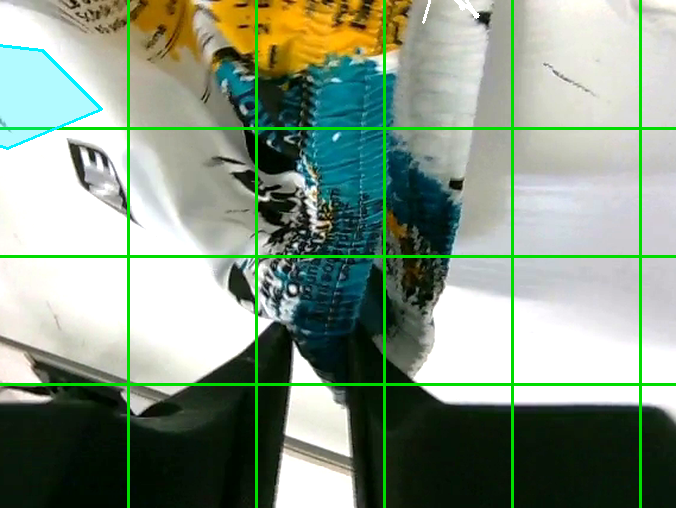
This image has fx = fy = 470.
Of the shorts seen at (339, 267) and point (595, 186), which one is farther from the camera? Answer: Point (595, 186)
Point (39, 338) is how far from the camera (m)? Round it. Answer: 0.53 m
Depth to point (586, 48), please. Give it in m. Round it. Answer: 0.13 m
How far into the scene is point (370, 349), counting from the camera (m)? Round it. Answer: 0.11 m
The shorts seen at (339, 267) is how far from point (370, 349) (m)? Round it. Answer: 0.02 m
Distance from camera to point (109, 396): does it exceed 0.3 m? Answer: Yes
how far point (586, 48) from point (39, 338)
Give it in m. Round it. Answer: 0.60 m
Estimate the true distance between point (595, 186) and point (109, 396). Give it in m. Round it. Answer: 0.51 m
